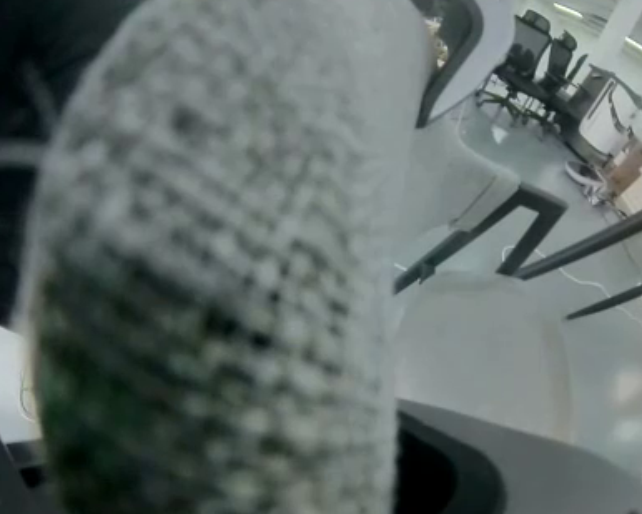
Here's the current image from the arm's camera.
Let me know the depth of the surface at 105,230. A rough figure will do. 0.09 m.
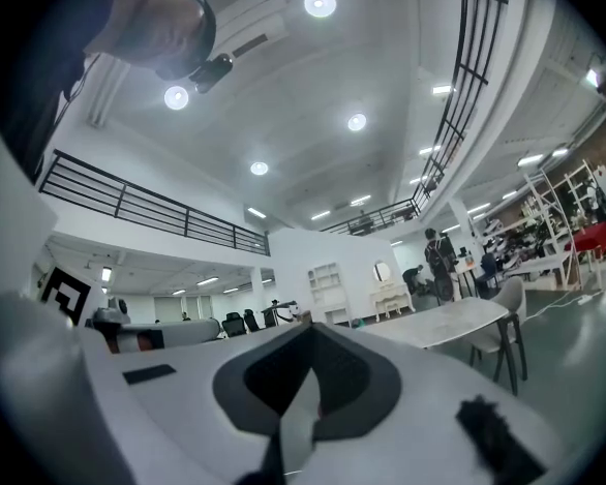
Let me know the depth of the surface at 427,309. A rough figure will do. 2.87 m.
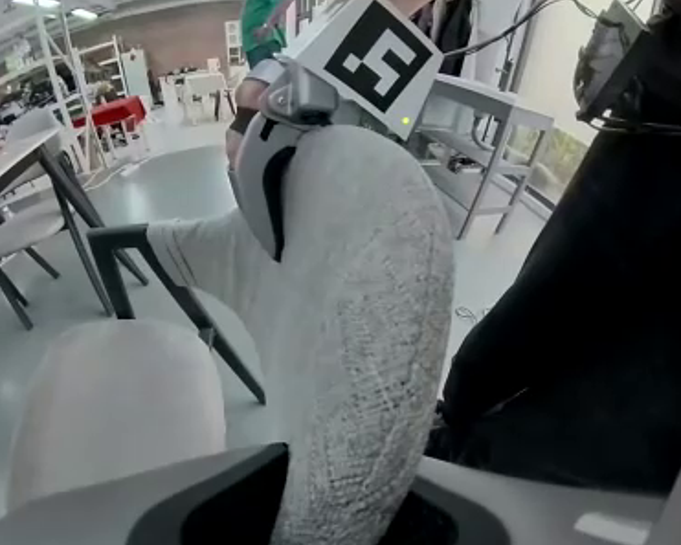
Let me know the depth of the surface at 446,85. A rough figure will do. 1.34 m.
